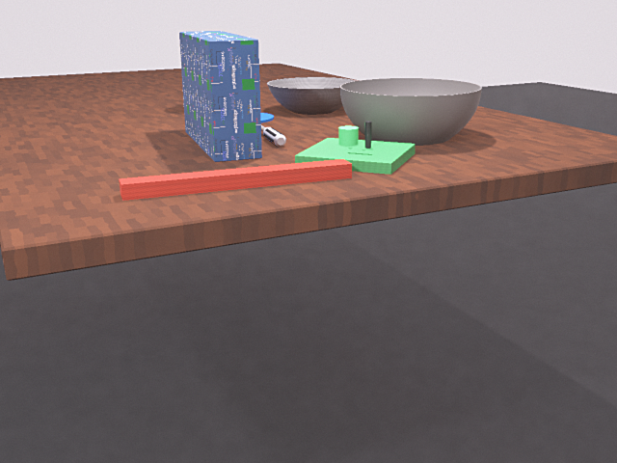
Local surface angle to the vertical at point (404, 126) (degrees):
32
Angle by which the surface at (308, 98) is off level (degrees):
59
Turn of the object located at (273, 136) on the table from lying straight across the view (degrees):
72
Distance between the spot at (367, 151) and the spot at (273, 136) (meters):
0.16
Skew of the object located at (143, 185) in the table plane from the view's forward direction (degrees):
71
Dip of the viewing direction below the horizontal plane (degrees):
19
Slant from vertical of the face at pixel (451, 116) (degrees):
22
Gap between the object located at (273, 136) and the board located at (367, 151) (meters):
0.06
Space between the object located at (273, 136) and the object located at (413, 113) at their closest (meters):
0.10
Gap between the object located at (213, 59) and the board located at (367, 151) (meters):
0.06
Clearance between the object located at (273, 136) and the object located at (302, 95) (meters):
0.12
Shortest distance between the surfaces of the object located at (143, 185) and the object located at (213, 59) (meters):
0.11
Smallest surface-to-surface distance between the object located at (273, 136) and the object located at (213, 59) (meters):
0.03
